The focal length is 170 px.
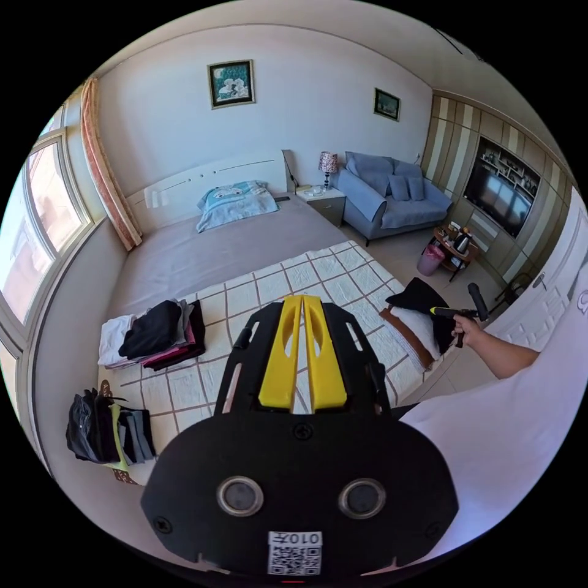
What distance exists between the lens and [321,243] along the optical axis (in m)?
1.168

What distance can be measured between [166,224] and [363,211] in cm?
234.3

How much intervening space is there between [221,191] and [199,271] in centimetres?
108.5

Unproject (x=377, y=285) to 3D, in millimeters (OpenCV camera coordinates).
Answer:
(458, -79, 915)

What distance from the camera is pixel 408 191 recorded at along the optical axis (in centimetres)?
216.7

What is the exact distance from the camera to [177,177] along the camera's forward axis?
4.286 ft

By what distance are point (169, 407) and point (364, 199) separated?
237.3 centimetres

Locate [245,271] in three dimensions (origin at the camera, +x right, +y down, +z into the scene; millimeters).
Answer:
(-315, -167, 1012)

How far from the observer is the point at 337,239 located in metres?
1.208

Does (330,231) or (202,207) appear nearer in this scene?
(330,231)

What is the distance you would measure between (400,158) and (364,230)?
1.941 metres

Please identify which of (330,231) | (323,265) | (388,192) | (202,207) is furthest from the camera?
(388,192)

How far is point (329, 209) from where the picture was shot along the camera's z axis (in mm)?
2008

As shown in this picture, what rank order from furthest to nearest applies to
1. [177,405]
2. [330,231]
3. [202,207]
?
[202,207] → [330,231] → [177,405]

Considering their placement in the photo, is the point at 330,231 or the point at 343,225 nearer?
the point at 330,231

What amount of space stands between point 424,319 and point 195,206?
228.7 cm

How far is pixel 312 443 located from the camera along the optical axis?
1.69 inches

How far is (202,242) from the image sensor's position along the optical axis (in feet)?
4.159

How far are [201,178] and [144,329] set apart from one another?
5.740 feet

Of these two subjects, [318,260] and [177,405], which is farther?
[318,260]

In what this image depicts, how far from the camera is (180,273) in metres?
1.037

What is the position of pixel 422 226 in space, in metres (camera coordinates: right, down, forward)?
(2.022, -1.173, 2.191)

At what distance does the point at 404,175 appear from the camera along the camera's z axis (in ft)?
6.795
